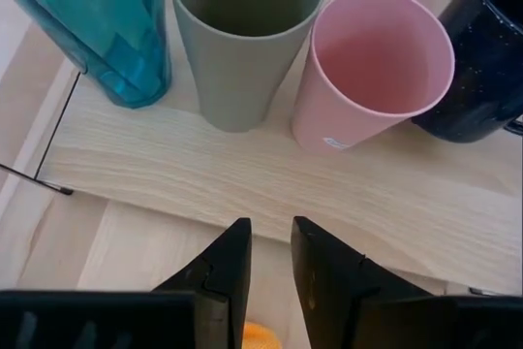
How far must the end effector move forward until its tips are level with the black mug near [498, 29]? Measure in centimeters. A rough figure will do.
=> 9
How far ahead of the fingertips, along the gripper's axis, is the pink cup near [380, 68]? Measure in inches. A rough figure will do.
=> 5
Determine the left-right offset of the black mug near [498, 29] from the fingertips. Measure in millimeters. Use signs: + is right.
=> 129
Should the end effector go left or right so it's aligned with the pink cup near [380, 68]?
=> right
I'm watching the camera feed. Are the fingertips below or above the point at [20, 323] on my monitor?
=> above
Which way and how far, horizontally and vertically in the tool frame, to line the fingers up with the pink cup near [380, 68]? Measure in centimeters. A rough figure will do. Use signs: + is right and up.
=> 9, 5
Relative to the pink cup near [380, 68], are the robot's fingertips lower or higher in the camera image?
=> lower
